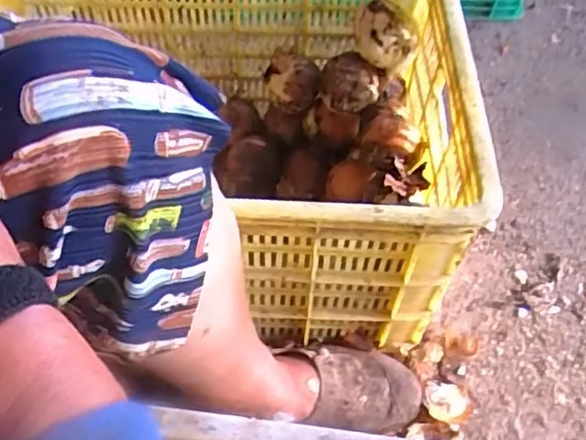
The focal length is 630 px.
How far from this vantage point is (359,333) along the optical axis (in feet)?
2.185

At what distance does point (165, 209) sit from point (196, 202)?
0.082 ft

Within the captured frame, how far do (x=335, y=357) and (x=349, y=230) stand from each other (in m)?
0.203

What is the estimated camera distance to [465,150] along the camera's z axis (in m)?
0.533

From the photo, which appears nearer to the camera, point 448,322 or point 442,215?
point 442,215

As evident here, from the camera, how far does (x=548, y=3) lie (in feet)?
3.235

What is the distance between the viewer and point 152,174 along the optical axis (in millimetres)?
313

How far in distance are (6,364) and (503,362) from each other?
1.958 feet

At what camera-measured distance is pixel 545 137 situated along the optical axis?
86.1cm

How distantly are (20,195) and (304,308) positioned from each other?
1.248 ft

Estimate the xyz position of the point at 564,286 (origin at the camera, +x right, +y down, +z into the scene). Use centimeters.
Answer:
(31.8, 7.7, 74.5)

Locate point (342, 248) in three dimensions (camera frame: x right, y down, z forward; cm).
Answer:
(4.1, 2.4, 53.0)

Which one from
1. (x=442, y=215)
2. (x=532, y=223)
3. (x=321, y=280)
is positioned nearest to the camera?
(x=442, y=215)

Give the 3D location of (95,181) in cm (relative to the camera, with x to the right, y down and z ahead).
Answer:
(-9.1, -1.8, 28.9)

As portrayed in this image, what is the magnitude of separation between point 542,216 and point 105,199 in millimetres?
643

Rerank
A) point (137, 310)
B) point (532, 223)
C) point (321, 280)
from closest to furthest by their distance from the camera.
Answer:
point (137, 310), point (321, 280), point (532, 223)

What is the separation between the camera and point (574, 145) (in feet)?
2.796

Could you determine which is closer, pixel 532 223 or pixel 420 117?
pixel 420 117

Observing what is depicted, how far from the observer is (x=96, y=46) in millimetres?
285

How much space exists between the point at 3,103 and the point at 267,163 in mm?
490

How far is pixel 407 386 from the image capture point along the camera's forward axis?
24.85 inches

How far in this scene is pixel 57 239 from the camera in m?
0.289

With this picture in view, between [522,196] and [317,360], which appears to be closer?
[317,360]
